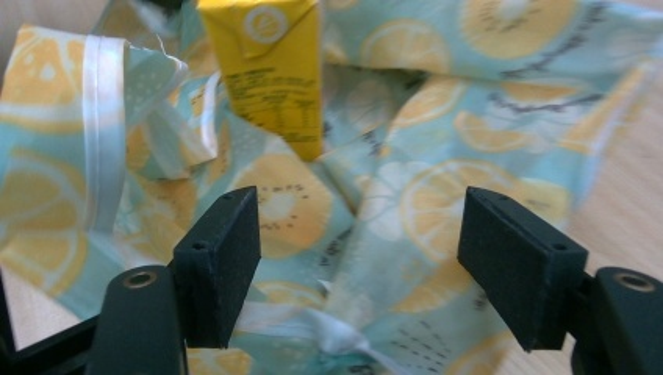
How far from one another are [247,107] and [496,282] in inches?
4.76

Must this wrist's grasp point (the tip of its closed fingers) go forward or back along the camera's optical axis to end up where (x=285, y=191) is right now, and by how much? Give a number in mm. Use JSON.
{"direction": "forward", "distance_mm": 51}

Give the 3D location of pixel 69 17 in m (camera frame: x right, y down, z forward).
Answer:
(-0.219, -0.142, 0.282)

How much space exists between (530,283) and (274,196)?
0.380 ft

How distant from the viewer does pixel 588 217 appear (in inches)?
7.46

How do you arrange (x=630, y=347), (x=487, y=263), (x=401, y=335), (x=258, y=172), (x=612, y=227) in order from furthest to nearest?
1. (x=612, y=227)
2. (x=258, y=172)
3. (x=401, y=335)
4. (x=487, y=263)
5. (x=630, y=347)

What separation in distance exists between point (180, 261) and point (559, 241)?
3.07 inches

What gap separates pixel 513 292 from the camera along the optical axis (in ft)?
0.258

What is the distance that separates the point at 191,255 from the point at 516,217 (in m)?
0.074

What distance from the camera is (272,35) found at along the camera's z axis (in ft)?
0.406

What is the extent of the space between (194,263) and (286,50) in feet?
0.305

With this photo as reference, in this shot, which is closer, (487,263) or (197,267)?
(197,267)

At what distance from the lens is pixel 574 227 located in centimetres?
18.7

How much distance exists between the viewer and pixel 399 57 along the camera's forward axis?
0.194 meters

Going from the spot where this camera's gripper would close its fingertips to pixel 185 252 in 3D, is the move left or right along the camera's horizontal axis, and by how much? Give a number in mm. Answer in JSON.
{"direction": "left", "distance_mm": 38}

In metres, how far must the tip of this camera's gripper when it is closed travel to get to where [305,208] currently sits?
0.056

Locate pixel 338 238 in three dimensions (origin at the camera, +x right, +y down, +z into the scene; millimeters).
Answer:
(4, 25, 167)

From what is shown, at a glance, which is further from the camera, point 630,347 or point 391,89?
point 391,89

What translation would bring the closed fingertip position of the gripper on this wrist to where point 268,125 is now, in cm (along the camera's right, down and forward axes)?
(-3.9, -3.6, 5.3)

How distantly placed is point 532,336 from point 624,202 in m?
0.177

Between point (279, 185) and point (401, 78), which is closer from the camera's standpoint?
point (279, 185)

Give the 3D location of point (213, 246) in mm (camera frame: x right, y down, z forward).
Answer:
(-24, 12, 69)

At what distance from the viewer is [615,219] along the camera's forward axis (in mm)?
189

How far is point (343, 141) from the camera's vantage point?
8.03 inches

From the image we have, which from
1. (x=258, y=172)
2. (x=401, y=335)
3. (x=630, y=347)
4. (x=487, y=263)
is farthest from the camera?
(x=258, y=172)

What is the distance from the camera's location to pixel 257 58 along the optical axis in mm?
132

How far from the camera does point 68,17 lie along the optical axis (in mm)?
282
